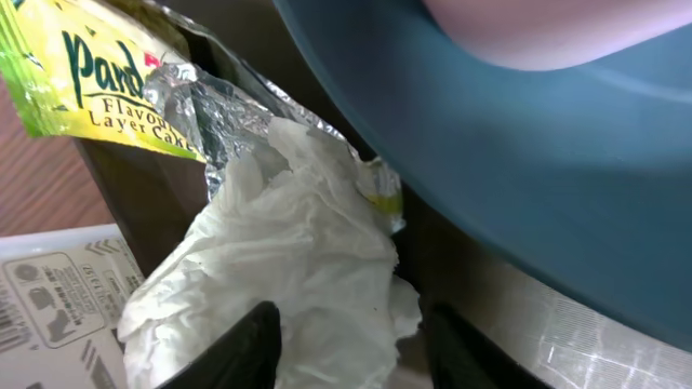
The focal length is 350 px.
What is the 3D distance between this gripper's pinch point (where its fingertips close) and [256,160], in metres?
0.05

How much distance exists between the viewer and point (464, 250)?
0.329ft

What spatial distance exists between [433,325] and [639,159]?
6.0 cm

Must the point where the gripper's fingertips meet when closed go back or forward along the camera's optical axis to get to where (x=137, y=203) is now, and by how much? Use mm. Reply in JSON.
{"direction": "forward", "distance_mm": 35}

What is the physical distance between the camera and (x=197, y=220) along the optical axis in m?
0.10

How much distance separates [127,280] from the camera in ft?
0.37

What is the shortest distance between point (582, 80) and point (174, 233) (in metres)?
0.14

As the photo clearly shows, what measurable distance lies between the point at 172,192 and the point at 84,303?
0.156ft

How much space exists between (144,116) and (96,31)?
26mm

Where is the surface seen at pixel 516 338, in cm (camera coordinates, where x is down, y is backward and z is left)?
(4.0, -9.8, -4.7)

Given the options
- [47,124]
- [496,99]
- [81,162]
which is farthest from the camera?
[81,162]

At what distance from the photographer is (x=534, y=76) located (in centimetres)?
8.5

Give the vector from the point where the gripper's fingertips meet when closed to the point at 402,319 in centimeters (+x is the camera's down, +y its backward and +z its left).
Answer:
(0.1, -0.3, -1.6)

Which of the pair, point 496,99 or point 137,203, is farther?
point 137,203

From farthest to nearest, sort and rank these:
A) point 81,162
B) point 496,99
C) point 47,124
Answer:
point 81,162 > point 47,124 > point 496,99

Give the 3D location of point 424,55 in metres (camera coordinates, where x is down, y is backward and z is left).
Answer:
(-0.031, -0.078, -0.017)

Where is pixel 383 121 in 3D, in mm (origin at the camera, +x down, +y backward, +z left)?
(-13, -60, -6)

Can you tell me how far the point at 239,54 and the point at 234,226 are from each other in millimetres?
62

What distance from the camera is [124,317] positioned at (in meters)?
0.10

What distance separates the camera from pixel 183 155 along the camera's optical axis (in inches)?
4.60

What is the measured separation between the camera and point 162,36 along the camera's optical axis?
0.08m

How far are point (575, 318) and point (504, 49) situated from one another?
72 mm

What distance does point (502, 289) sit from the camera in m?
0.10

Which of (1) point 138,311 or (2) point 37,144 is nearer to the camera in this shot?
(1) point 138,311

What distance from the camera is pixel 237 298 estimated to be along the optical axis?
8.9cm

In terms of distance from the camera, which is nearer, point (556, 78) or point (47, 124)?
point (556, 78)

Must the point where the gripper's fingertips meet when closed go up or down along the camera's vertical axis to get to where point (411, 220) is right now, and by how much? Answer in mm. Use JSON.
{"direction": "up", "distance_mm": 26}
